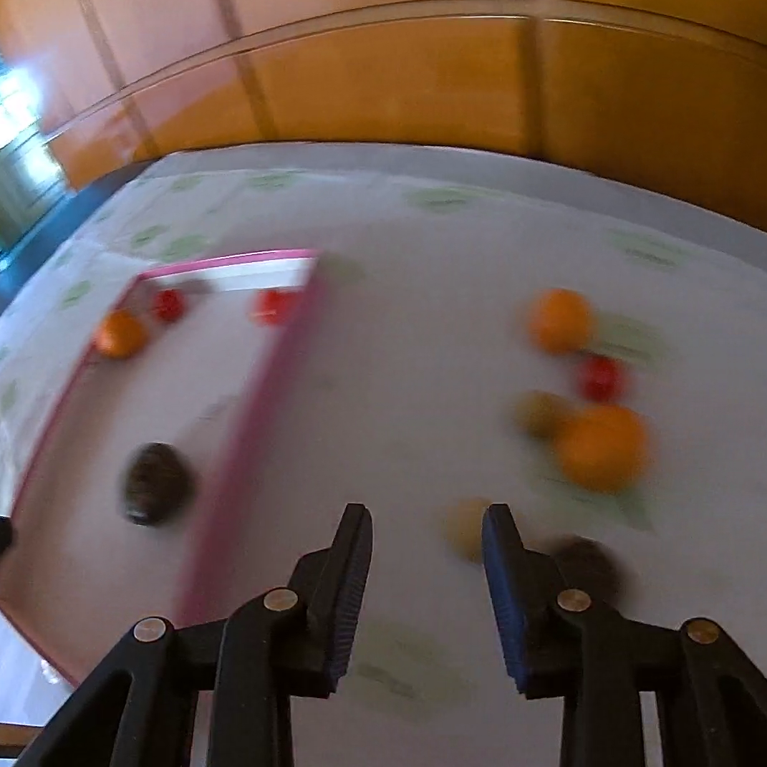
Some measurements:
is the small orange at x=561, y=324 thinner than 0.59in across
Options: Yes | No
No

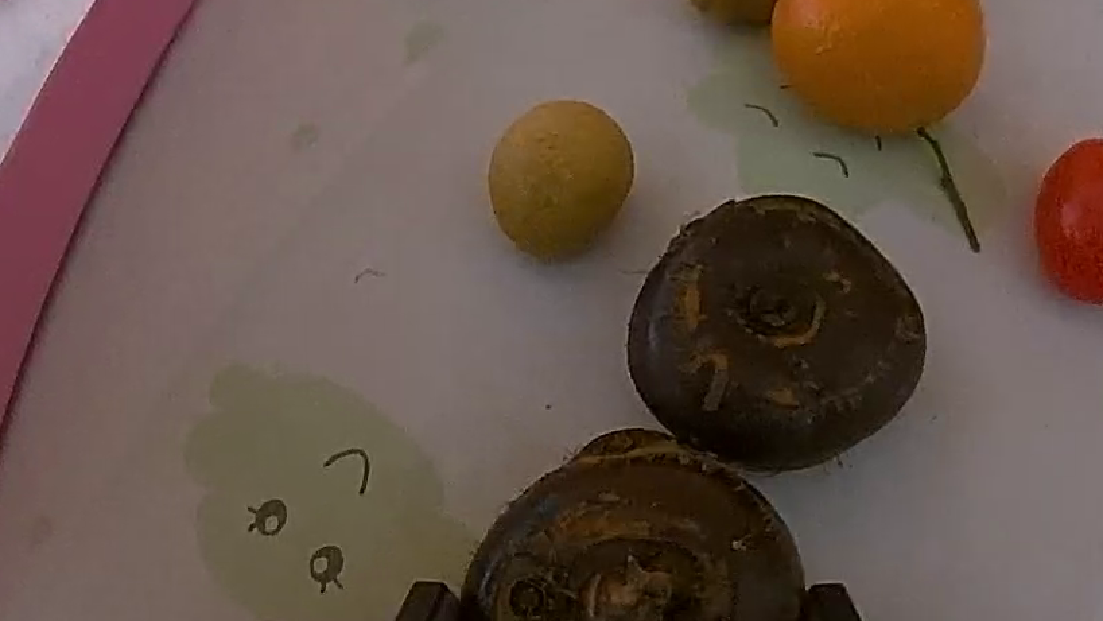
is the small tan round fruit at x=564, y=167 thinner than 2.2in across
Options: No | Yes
Yes

